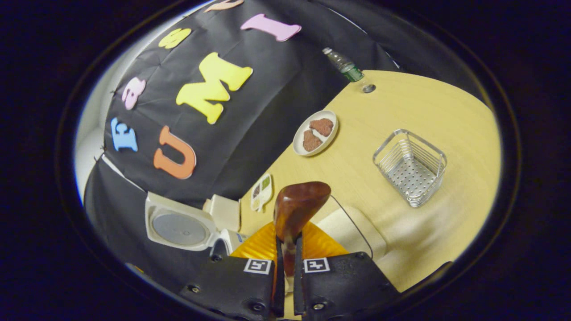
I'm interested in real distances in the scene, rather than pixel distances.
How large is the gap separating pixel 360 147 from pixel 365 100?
0.21m

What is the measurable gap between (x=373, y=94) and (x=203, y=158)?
86.6cm

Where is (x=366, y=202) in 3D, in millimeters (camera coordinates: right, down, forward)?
(161, 89, 249)

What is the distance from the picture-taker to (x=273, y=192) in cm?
54.0

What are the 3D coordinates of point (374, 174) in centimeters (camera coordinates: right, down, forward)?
(18.8, 2.7, 26.6)

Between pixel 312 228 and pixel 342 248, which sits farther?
pixel 312 228

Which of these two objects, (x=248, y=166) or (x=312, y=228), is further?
(x=248, y=166)

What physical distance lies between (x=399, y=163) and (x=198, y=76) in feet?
2.92

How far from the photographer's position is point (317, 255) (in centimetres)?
7.7

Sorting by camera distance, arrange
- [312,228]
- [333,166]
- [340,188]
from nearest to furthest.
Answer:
1. [312,228]
2. [340,188]
3. [333,166]

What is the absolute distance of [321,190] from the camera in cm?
7.9

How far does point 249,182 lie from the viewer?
823 mm

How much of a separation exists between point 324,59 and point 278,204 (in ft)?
2.52

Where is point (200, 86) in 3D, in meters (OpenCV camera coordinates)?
(-0.436, -0.442, 0.533)

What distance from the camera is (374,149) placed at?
29.2 cm

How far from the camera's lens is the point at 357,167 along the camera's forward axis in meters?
0.31

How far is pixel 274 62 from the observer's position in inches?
20.01

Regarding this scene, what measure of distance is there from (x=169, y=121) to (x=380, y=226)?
99.2cm

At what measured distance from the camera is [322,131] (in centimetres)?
47.3

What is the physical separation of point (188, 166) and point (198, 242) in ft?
1.75

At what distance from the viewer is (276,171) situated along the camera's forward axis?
24.00 inches

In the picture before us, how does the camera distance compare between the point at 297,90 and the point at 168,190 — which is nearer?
the point at 297,90

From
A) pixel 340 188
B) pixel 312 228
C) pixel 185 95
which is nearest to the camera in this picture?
pixel 312 228
